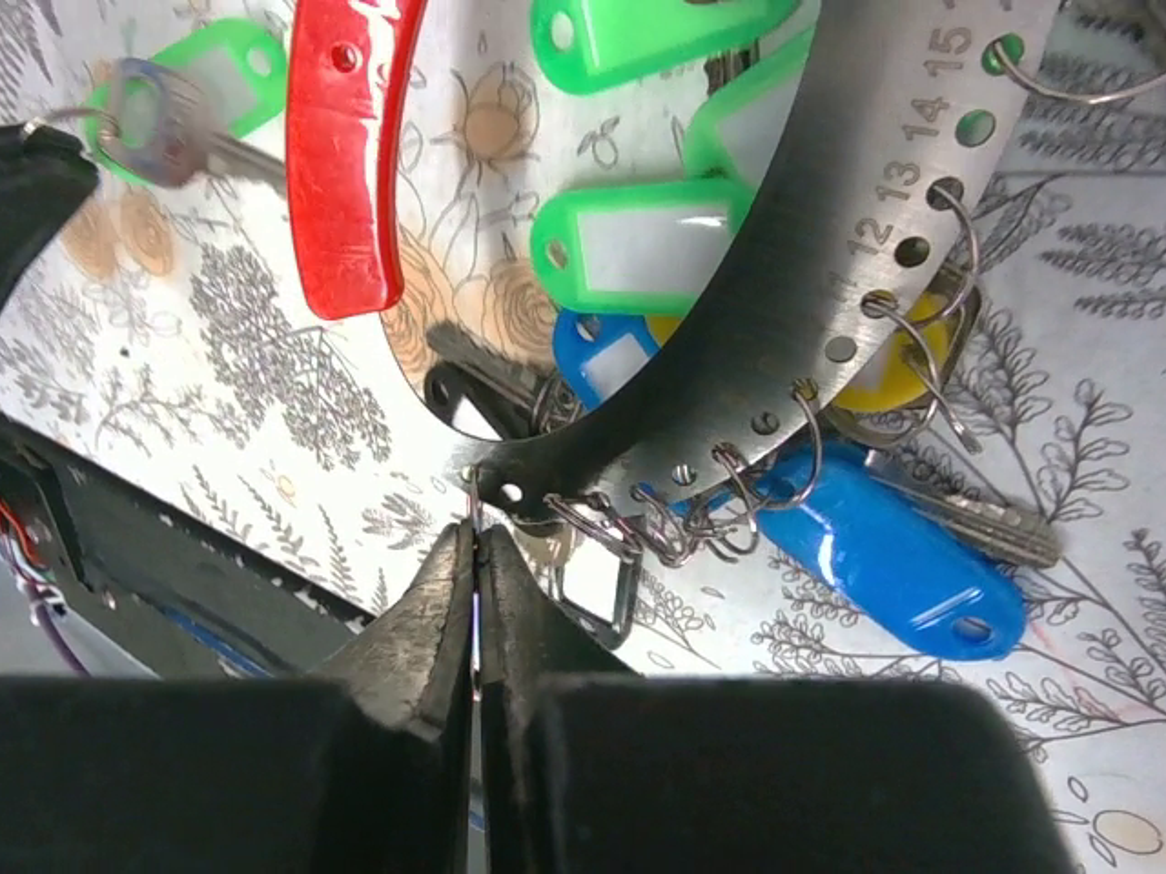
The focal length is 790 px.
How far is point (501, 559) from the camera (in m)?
0.121
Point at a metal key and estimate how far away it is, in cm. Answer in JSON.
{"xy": [183, 150], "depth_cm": 21.5}
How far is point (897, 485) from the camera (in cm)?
13.1
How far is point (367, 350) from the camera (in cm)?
20.3
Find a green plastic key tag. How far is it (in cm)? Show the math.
Position in the image: (627, 244)
Endpoints: (642, 186), (642, 314)
Apparent size = 314 − 186 = 128 px
True size ≈ 2.1 cm
Depth = focal length × true size / apparent size = 790 × 2.1 / 128 = 13.0 cm
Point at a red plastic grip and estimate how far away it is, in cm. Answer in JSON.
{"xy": [354, 35], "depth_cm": 10.7}
